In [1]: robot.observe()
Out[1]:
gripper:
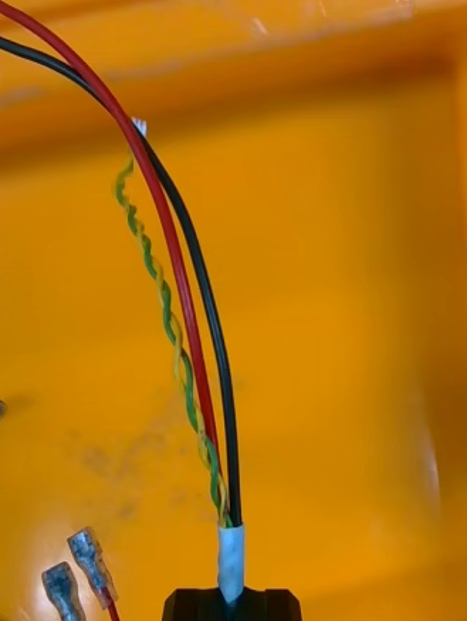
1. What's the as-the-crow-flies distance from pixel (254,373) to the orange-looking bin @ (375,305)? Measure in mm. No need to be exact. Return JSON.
{"estimate_mm": 56}
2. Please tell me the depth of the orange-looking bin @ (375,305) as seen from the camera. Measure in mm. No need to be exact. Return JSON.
{"estimate_mm": 228}
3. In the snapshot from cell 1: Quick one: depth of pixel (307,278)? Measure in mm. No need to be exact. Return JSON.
{"estimate_mm": 222}
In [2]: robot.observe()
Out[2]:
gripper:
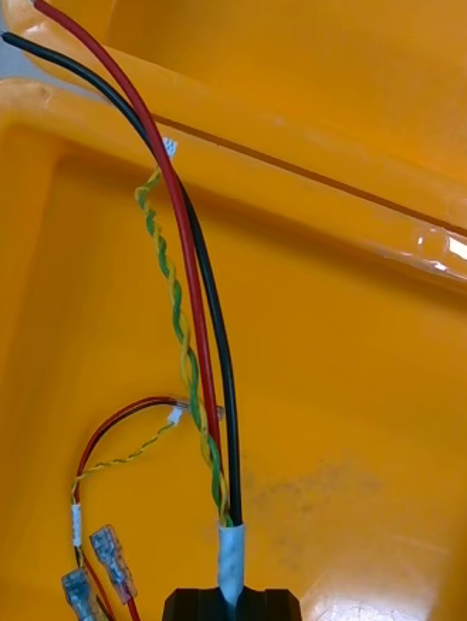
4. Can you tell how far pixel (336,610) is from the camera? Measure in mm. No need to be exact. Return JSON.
{"estimate_mm": 305}
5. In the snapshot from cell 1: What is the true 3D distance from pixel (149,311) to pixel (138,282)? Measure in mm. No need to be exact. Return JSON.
{"estimate_mm": 12}
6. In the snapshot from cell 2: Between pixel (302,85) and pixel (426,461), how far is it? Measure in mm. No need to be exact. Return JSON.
{"estimate_mm": 195}
